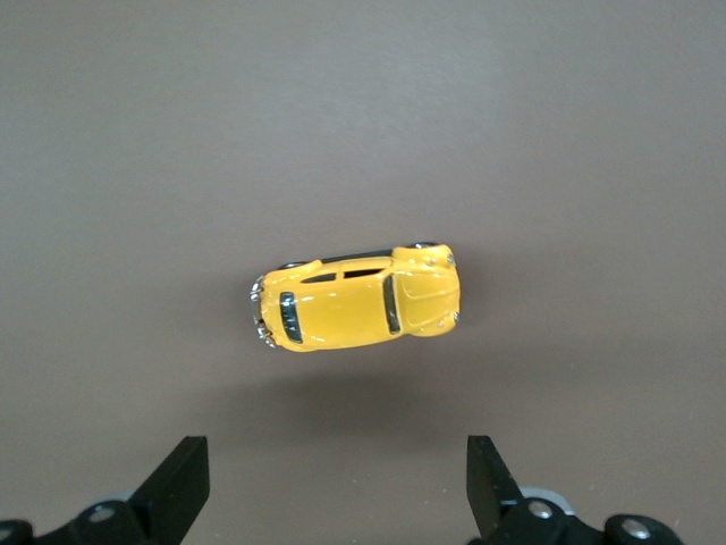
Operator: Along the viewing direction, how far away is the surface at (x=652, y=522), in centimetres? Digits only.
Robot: 9.6
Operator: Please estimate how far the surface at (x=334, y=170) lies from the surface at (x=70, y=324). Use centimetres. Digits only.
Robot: 17.1
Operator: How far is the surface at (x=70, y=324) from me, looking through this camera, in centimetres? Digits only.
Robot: 24.5
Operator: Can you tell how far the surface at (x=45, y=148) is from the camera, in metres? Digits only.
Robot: 0.227
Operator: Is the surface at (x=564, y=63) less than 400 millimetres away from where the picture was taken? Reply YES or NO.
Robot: YES
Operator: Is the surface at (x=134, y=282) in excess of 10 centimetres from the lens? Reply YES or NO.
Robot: YES
